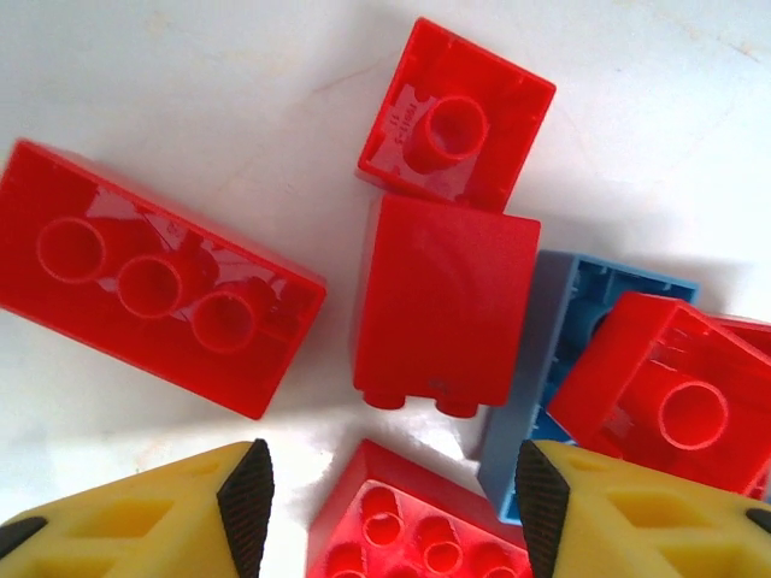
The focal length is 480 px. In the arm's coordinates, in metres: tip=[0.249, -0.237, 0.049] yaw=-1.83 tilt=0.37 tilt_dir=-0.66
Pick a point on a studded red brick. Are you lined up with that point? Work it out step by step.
Studded red brick: at (416, 536)
Where the gripper would land: (375, 407)
Offset right in the picture ≈ 0.007 m
Offset up in the picture ≈ -0.025 m
Picture right, in the arm's axes = (cos(yaw), sin(yaw)) = (cos(-1.83), sin(-1.83)) = (-0.256, -0.967)
Picture up, in the arm's axes = (-sin(yaw), cos(yaw)) = (0.967, -0.256)
Move = offset right × picture right + offset up × picture up = 0.007 × (-0.256, -0.967) + (-0.025) × (0.967, -0.256) = (-0.026, 0.000) m
New position = tip + move = (0.249, -0.237) + (-0.026, 0.000) = (0.223, -0.237) m
Distance to move = √((-0.026)² + 0.000²) = 0.026 m
Lined up (within 0.02 m)? 0.026 ≥ 0.02, so no
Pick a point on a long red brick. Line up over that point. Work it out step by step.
Long red brick: at (157, 277)
Where the gripper would land: (375, 407)
Offset right in the picture ≈ -0.045 m
Offset up in the picture ≈ 0.038 m
Picture right, in the arm's axes = (cos(yaw), sin(yaw)) = (cos(-1.83), sin(-1.83)) = (-0.256, -0.967)
Picture up, in the arm's axes = (-sin(yaw), cos(yaw)) = (0.967, -0.256)
Move = offset right × picture right + offset up × picture up = -0.045 × (-0.256, -0.967) + 0.038 × (0.967, -0.256) = (0.048, 0.034) m
New position = tip + move = (0.249, -0.237) + (0.048, 0.034) = (0.297, -0.203) m
Distance to move = √(0.048² + 0.034²) = 0.059 m
Lined up before moving (within 0.02 m)? 0.059 ≥ 0.02, so no
